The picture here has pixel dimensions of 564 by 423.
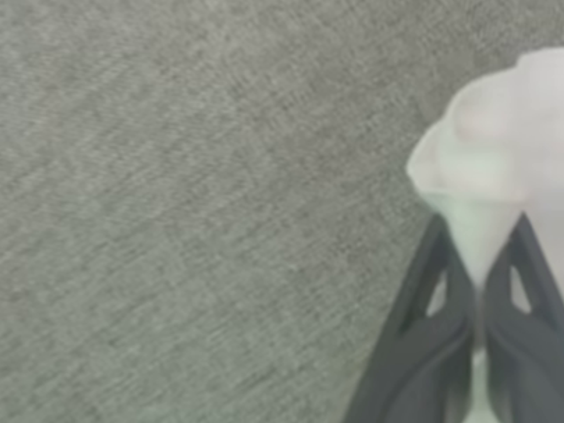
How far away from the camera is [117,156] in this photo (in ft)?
0.47

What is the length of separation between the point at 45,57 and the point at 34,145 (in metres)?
0.02

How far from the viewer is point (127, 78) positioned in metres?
0.14

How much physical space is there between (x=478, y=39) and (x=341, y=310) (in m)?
0.06

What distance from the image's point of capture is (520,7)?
0.382 ft

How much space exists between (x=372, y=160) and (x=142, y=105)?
0.149 feet

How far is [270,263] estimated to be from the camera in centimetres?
13.2

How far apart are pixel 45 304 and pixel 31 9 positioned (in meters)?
0.06

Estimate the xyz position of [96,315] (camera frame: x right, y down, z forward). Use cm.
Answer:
(-3.2, 1.9, 14.3)

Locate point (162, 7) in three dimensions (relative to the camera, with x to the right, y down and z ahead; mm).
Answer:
(-22, -39, 141)

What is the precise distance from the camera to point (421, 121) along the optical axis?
0.399 feet

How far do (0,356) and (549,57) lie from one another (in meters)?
0.12

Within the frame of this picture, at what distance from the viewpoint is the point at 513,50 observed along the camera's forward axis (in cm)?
11.7

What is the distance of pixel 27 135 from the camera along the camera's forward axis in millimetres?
150

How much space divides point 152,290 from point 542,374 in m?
0.09

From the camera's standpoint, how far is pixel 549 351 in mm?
73

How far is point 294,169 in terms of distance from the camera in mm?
130

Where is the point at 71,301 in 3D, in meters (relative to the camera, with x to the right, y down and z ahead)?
(-0.037, 0.016, 0.145)

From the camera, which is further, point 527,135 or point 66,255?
point 66,255
